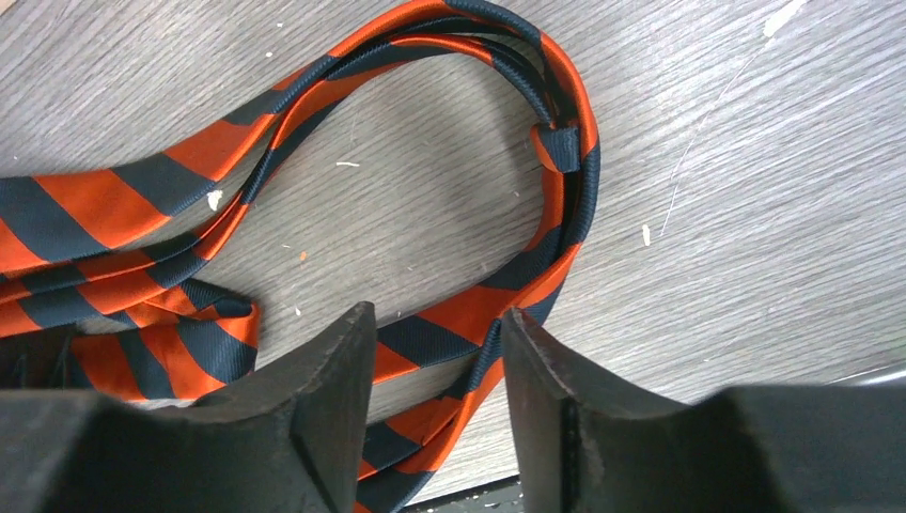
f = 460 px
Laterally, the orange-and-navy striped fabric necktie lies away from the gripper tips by 14.9 centimeters to the left.
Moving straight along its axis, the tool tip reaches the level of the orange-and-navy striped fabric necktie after 5.3 centimeters.
